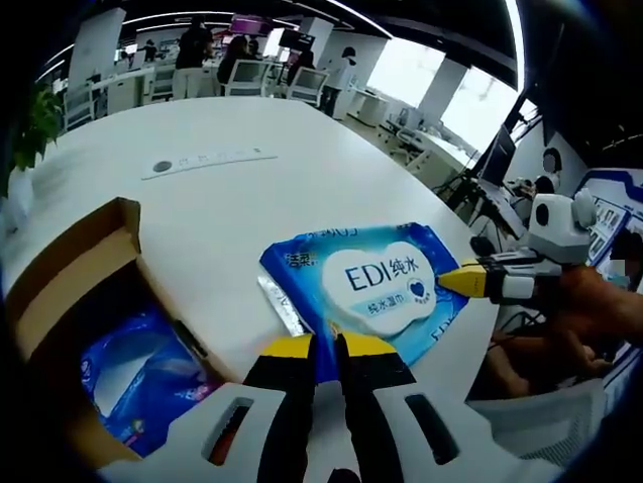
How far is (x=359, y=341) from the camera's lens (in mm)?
96

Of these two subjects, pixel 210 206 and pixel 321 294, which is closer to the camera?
pixel 321 294

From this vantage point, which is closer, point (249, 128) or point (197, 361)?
point (197, 361)

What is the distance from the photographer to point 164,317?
120mm

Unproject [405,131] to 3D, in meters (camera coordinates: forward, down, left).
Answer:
(3.263, -1.975, -1.493)

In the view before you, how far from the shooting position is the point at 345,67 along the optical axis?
2.54 metres

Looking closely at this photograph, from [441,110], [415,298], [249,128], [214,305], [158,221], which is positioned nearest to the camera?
[415,298]

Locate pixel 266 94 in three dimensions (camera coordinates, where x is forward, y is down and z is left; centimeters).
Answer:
(225.0, -191.9, 73.5)

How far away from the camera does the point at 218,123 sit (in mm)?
487

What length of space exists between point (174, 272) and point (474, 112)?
5.11 m

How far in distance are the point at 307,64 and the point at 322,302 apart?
10.803 ft

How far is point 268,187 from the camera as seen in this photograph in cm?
35.5

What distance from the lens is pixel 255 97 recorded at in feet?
2.59

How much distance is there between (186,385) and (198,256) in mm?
158

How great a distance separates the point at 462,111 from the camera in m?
3.14

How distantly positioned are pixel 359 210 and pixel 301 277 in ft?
0.94

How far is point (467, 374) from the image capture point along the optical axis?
21.4 centimetres
